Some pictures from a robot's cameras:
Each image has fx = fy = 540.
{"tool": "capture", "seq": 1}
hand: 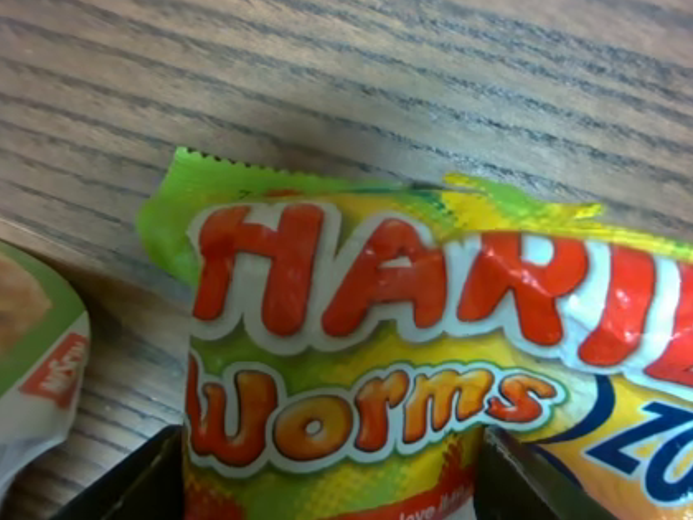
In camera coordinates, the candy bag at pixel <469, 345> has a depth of 3.3 inches.
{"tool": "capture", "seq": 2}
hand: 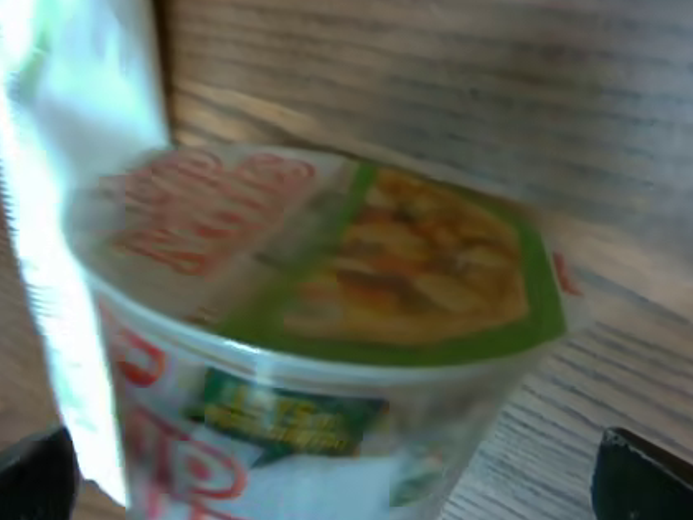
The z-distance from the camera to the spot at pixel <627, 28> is 4.9 inches.
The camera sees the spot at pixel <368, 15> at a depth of 5.7 inches.
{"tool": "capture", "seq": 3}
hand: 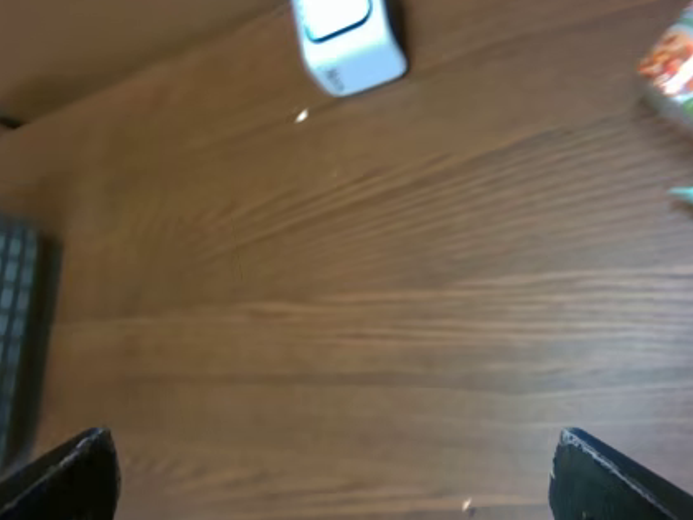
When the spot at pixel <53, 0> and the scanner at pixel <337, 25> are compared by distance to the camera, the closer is the scanner at pixel <337, 25>.
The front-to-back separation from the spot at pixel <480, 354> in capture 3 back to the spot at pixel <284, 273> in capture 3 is 4.8 inches.
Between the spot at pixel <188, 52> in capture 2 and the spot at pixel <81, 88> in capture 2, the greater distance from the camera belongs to the spot at pixel <188, 52> in capture 2.
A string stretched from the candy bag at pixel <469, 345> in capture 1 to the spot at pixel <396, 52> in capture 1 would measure 2.6 inches.
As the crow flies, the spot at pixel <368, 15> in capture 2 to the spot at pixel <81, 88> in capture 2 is 3.1 inches.
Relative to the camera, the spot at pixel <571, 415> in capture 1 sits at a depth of 3.6 inches.
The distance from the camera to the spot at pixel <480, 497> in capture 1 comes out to 3.6 inches.
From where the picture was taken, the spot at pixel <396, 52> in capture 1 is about 4.5 inches away.
